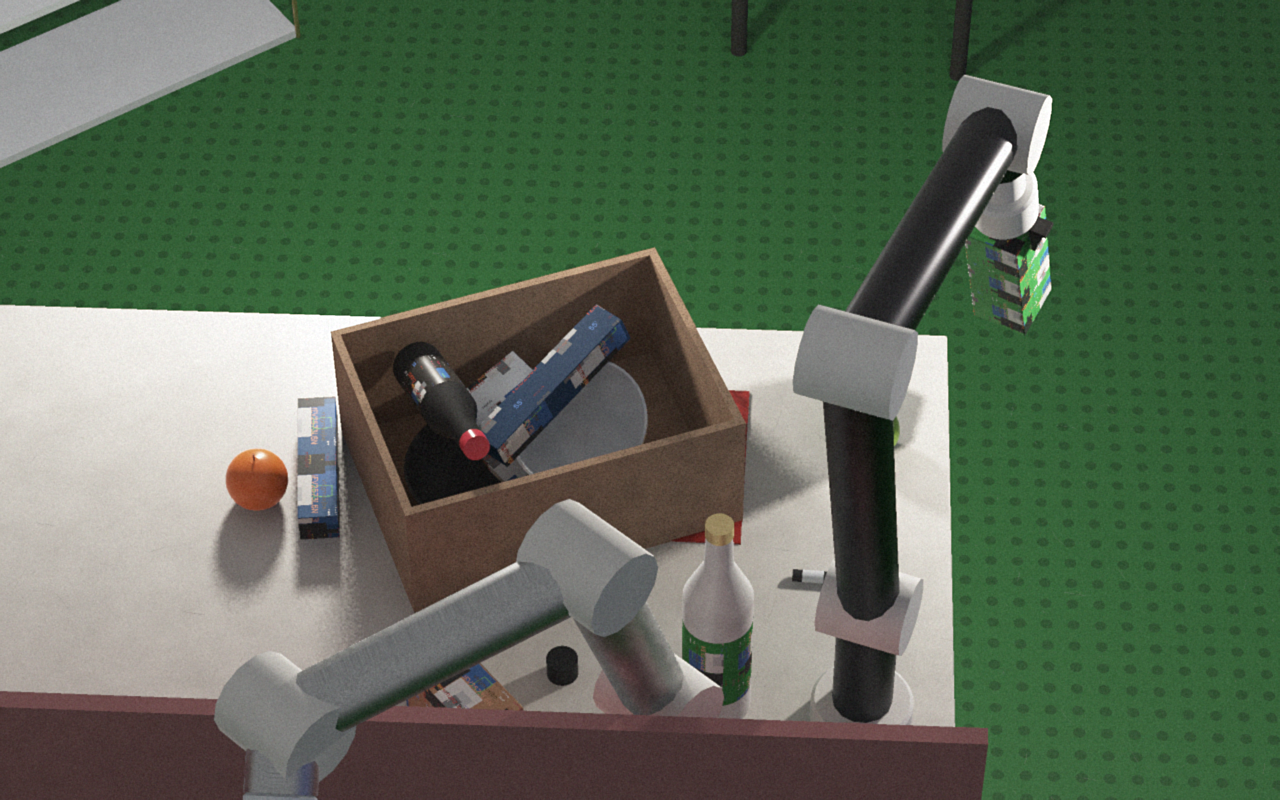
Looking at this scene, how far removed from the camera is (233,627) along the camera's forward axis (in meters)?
3.576

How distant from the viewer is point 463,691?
341.5cm

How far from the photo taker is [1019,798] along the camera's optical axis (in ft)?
14.425

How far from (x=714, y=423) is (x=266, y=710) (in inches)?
33.85

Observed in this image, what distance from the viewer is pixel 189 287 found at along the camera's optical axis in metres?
5.086

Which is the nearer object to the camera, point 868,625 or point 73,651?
point 868,625

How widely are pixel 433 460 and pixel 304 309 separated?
1.385m

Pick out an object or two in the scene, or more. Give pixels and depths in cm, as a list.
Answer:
- cap (562, 665): 350.2 cm

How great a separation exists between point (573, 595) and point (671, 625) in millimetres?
636

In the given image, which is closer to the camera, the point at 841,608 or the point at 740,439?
the point at 841,608

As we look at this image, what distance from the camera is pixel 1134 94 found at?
5.388m

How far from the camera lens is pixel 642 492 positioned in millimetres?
3578

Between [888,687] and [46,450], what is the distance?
1066mm

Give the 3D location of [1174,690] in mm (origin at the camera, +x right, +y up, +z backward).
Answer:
(765, -416, -4523)

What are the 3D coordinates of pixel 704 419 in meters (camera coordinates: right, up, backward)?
(0.075, -0.023, -3.689)

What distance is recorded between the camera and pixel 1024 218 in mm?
3455

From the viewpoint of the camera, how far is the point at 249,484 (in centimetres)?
364.7
